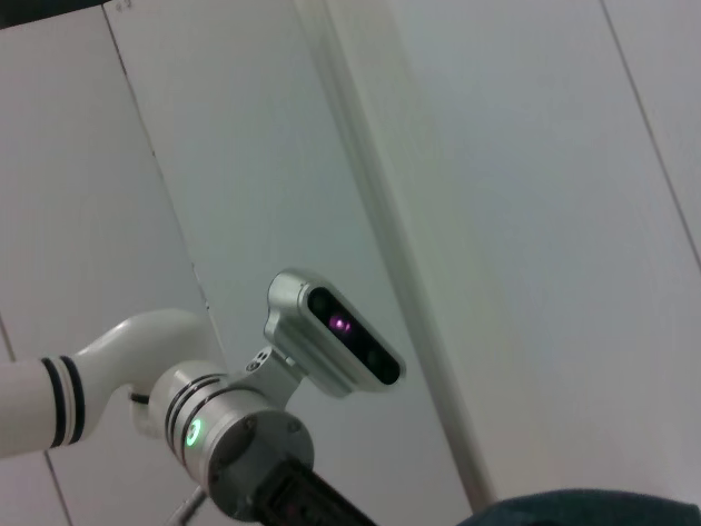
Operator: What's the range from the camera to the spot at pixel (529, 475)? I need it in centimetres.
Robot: 91.9 centimetres
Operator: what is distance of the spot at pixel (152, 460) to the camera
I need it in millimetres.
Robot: 1325 millimetres
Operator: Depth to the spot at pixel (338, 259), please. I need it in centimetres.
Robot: 127.6 centimetres
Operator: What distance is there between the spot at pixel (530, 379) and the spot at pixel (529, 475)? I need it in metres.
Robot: 0.182 metres
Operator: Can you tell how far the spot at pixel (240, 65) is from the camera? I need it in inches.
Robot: 51.4 inches
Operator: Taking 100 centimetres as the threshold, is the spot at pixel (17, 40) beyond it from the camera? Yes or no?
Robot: yes
